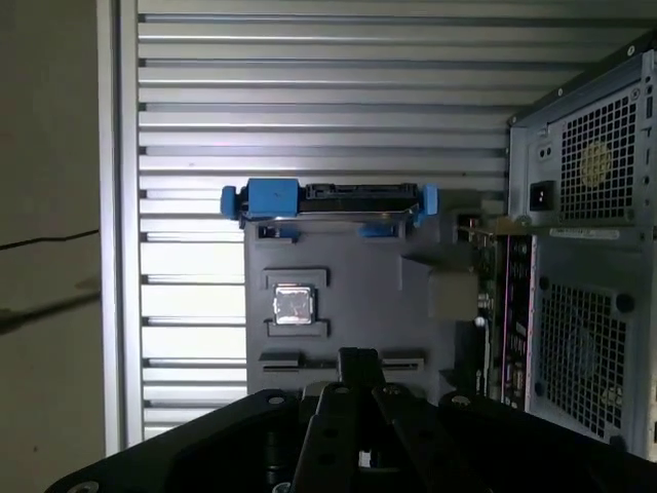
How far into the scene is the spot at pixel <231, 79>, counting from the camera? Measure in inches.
14.5in
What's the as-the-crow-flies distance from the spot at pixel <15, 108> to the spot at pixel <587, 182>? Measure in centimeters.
144.0cm
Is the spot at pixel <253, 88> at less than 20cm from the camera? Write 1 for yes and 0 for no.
0
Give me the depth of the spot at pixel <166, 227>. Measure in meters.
0.374m
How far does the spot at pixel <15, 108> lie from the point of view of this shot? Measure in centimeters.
115.6cm
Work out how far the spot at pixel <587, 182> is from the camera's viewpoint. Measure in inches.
11.0in
